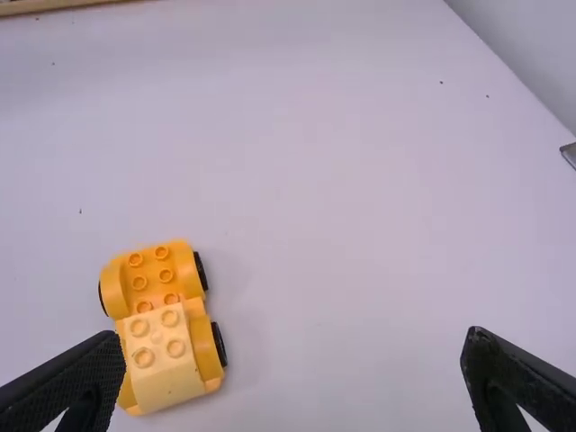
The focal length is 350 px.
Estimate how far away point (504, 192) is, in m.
0.30
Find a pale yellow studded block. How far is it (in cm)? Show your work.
Location: (161, 354)
Edges: (148, 311), (173, 404)
Apparent size = √((173 − 148)² + (404 − 311)²) = 96 px
True size ≈ 4.9 cm
Depth = focal length × true size ÷ apparent size = 350 × 4.9 ÷ 96 = 17.9 cm
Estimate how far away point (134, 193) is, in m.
0.27
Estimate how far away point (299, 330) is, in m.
0.23
